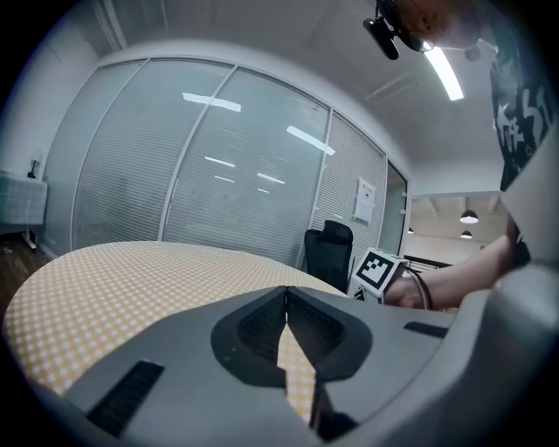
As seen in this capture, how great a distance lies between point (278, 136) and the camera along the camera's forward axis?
98.0 cm

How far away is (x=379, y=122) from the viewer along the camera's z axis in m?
1.499

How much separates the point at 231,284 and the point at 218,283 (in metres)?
0.040

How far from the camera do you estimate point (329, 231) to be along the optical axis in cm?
98.3

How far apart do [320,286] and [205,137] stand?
3.907 ft

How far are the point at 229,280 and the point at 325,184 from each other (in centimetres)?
110.0

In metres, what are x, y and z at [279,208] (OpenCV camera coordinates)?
(-0.014, -0.116, 1.018)

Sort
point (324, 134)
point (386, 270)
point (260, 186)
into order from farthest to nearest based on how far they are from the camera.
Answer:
point (324, 134) > point (260, 186) > point (386, 270)

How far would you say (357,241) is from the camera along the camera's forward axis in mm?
1364

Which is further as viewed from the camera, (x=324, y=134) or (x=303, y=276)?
(x=324, y=134)

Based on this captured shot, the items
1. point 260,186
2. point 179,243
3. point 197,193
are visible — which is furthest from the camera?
point 260,186

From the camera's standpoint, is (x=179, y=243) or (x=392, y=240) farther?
(x=392, y=240)

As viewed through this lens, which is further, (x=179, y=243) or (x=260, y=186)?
(x=260, y=186)

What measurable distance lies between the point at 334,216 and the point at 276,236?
604 millimetres

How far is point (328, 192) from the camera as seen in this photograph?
3.874ft

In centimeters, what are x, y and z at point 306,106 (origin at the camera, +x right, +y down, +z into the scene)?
(24.6, -118.5, 106.1)

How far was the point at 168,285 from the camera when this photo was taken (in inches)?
10.46

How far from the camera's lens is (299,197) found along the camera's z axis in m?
1.073

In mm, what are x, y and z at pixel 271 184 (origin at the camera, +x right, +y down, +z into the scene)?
(-81, -295, 983)

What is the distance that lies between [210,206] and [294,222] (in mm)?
651

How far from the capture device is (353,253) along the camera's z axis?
1.348m

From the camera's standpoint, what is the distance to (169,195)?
2.379ft

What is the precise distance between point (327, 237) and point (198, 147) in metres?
1.185
